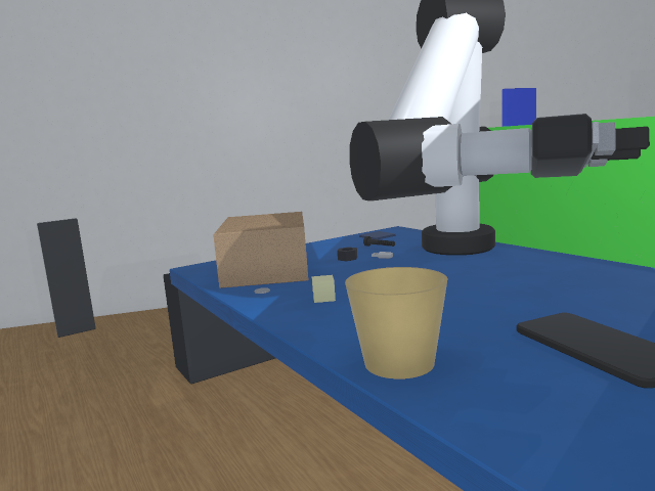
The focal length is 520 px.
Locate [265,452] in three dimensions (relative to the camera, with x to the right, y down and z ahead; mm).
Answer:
(-219, 734, 1851)

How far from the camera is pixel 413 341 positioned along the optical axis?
43.9cm

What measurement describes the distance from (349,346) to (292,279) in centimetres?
26.9

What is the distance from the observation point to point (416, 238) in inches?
40.77

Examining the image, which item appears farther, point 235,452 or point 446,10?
point 235,452

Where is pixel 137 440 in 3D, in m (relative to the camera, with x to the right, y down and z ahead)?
(-0.722, 0.741, 1.987)

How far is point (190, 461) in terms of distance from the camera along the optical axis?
1828 millimetres

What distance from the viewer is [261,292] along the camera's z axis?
2.415 ft

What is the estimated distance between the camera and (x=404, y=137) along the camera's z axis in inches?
23.73

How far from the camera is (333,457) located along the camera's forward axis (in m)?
1.794

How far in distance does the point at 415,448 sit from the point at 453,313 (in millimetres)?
241

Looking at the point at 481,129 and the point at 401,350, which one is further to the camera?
the point at 481,129

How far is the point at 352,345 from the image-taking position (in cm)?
53.2

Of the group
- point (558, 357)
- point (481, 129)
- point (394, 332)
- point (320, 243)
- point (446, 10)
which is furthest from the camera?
point (320, 243)

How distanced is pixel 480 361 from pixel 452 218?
448 millimetres

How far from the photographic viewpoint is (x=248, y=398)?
2.253 m

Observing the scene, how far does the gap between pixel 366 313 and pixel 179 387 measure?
217.2 centimetres

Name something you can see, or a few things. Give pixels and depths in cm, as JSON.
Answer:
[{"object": "phone", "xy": [596, 346], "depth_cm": 47.0}, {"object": "cup", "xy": [397, 318], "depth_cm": 43.0}, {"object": "box", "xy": [261, 250], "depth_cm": 77.1}, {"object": "block", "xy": [323, 288], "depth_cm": 67.5}]
